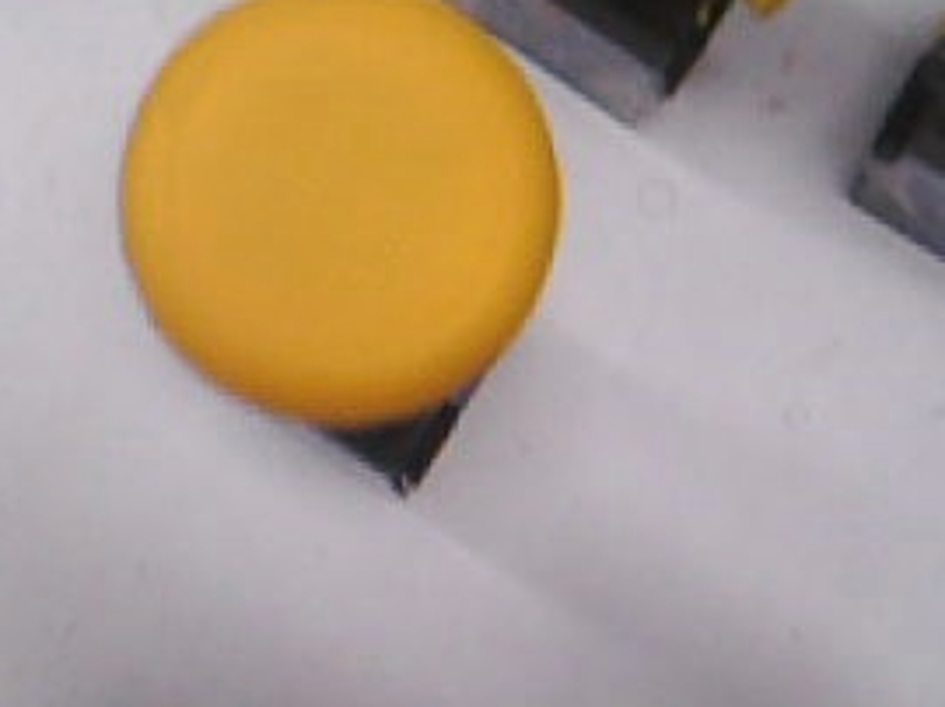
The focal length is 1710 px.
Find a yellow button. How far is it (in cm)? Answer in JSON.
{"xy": [337, 169], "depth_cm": 14.6}
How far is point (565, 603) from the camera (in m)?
0.217
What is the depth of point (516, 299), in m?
0.146
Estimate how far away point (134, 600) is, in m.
0.213
